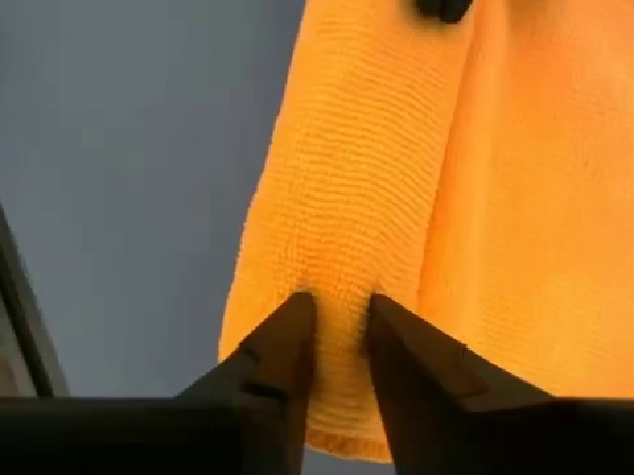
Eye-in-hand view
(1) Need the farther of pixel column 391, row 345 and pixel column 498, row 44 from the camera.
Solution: Pixel column 498, row 44 is deeper.
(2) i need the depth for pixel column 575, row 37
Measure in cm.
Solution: Depth: 13.6cm.
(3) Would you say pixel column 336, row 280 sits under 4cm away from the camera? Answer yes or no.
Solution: no
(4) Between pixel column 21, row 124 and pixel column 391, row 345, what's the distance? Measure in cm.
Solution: They're about 16.1cm apart.
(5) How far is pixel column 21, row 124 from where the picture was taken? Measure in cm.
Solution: Roughly 15.8cm.
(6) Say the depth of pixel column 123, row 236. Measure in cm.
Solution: I'd say 15.0cm.
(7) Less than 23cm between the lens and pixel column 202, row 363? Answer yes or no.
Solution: yes
